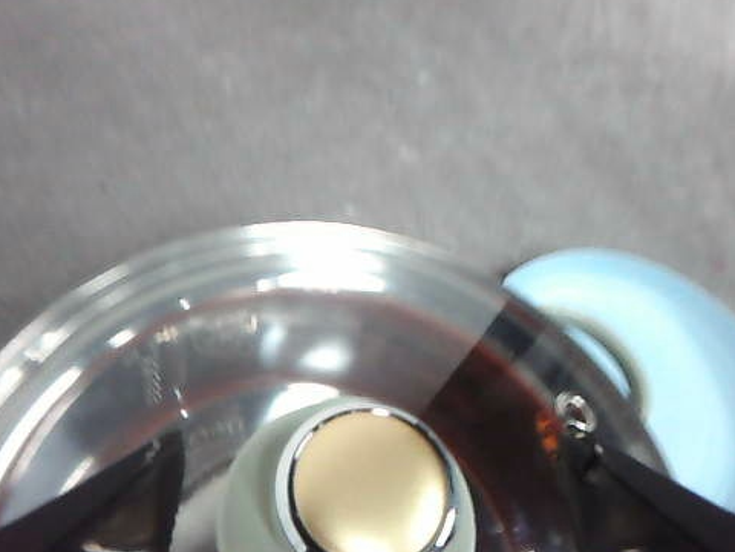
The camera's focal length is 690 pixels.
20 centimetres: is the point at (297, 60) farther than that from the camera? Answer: Yes.
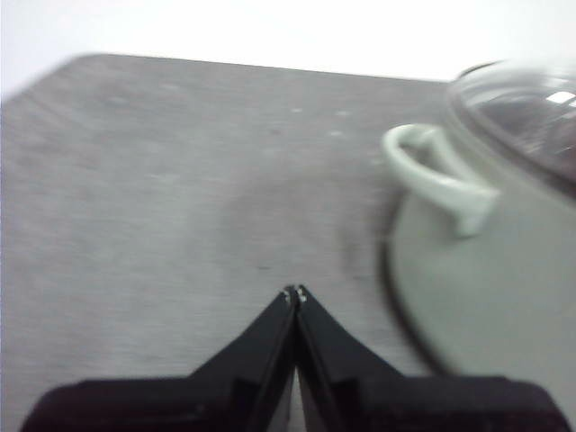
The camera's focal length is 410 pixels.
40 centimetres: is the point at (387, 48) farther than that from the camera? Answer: Yes.
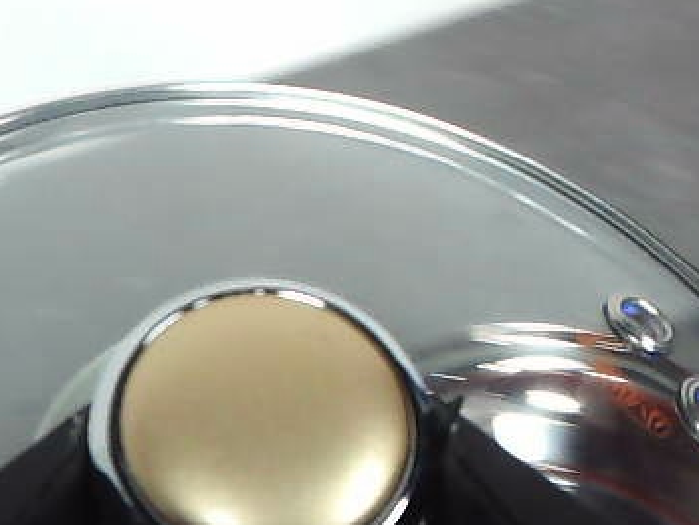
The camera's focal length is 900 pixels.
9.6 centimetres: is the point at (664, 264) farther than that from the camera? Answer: Yes.
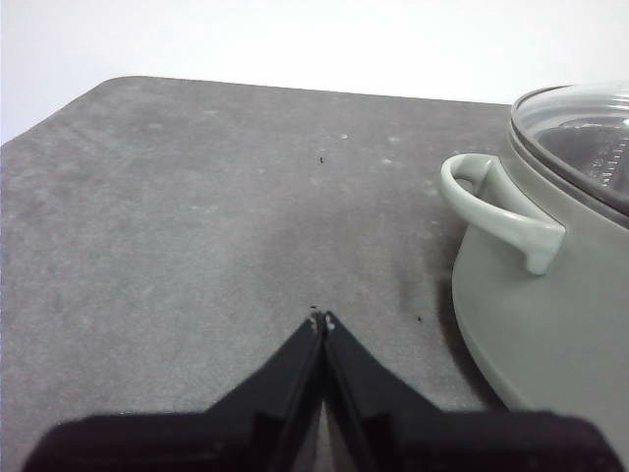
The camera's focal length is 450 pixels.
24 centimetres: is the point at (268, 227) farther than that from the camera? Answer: Yes.
